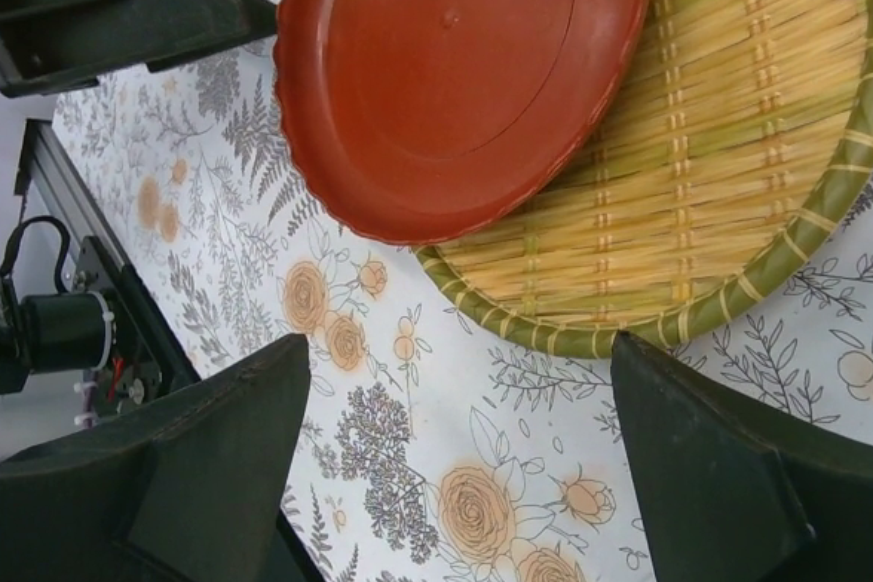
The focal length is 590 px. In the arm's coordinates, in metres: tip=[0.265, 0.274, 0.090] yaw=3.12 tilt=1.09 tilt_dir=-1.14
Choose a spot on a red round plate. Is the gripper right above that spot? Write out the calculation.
Red round plate: pixel (456, 43)
Spot straight below the gripper: (564, 338)
Error right in the picture: about -0.041 m
Error up in the picture: about 0.107 m
Picture right, in the arm's axes = (cos(yaw), sin(yaw)) = (cos(3.12), sin(3.12)) = (-1.000, 0.022)
Picture up, in the arm's axes = (-sin(yaw), cos(yaw)) = (-0.022, -1.000)
Move = error right * picture right + error up * picture up = -0.041 * (-1.000, 0.022) + 0.107 * (-0.022, -1.000) = (0.039, -0.108) m
Goal = tip + move = (0.265, 0.274) + (0.039, -0.108) = (0.304, 0.166) m
Length of the move = sqrt(0.039^2 + (-0.108)^2) = 0.115 m
Lined up (within 0.02 m)? 0.115 >= 0.02, so no
